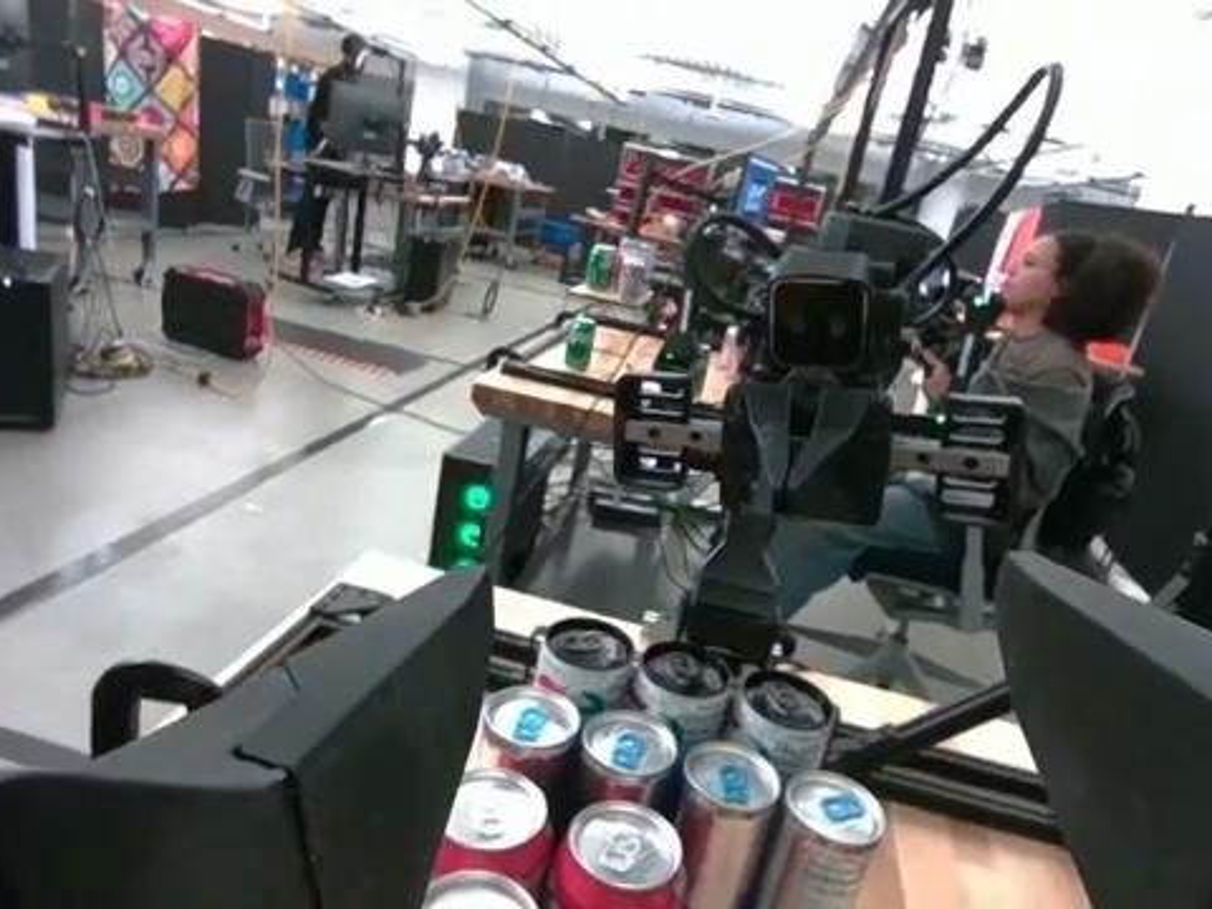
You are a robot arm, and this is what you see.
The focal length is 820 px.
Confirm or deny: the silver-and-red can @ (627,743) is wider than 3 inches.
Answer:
No.
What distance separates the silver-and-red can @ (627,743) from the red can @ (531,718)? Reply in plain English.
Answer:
That's roughly 2.1 inches.
